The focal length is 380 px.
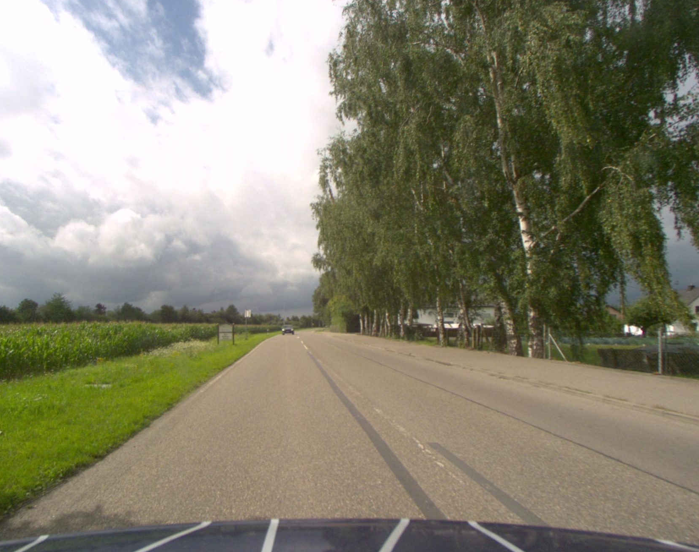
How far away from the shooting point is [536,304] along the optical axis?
14.1 metres

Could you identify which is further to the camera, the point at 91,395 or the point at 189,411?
the point at 91,395

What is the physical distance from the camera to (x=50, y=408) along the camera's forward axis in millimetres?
5849

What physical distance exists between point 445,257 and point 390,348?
7.68 meters

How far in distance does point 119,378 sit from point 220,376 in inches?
117

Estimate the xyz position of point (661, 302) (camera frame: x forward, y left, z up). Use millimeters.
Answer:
(9709, -6486, -684)

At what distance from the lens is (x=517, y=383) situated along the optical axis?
9.82 metres

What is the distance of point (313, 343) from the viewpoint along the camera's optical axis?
27.8 m

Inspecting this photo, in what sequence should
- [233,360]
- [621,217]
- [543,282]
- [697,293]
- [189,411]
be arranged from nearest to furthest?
1. [189,411]
2. [621,217]
3. [543,282]
4. [233,360]
5. [697,293]

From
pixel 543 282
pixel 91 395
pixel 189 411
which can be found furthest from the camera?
pixel 543 282

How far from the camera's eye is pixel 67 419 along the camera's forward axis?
217 inches

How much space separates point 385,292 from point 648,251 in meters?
19.9

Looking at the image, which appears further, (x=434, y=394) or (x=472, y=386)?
(x=472, y=386)

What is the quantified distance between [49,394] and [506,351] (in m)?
15.1

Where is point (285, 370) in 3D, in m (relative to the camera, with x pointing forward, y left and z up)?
(13.06, 2.33, -3.31)

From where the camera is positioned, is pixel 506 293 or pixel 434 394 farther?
pixel 506 293

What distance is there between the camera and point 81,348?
14.0 meters

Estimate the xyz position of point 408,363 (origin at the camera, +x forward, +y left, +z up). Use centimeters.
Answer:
(1492, -207, -335)

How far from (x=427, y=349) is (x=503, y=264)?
6509 mm

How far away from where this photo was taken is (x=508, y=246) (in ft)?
50.8

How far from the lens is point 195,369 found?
12.5 m

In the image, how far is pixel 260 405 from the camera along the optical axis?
738 centimetres

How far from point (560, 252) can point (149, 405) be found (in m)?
12.1
